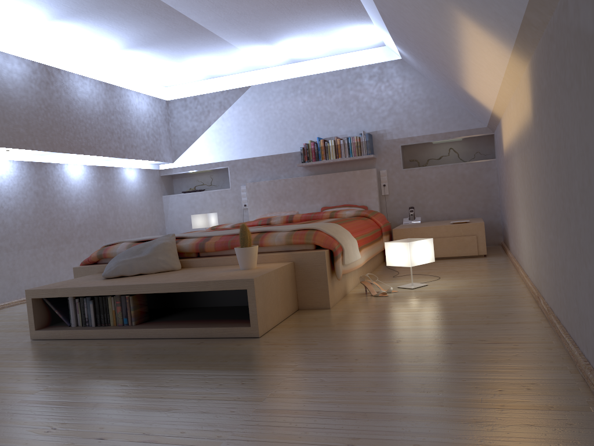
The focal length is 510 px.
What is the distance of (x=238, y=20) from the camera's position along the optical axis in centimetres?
470

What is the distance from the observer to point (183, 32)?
4876mm

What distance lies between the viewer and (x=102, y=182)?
19.2 feet

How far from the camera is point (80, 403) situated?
1912mm

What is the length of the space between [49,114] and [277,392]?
4135mm

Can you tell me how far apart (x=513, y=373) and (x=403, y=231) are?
3.31 m

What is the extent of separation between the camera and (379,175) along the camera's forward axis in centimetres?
604

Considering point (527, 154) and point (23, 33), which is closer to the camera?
point (527, 154)

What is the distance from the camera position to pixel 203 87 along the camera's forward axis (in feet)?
21.9

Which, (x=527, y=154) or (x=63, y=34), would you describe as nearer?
(x=527, y=154)

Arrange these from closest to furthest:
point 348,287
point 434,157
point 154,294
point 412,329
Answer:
point 412,329 → point 154,294 → point 348,287 → point 434,157

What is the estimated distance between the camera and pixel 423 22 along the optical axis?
11.3 feet

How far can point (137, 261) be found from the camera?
330 centimetres

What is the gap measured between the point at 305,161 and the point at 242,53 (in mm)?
1412

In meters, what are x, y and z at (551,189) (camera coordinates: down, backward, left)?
(-0.14, -2.16, -1.07)

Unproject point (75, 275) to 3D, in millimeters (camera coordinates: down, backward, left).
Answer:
(384, -3760, 1622)

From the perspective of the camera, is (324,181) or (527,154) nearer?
(527,154)

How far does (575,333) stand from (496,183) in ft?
13.2

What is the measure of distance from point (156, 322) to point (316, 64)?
4180 mm

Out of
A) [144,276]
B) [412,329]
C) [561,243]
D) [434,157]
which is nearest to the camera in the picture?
[561,243]

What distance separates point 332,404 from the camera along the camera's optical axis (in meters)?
1.67

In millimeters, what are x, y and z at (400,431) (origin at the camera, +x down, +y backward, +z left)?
(580, -1431, -288)

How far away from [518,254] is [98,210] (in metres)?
4.32
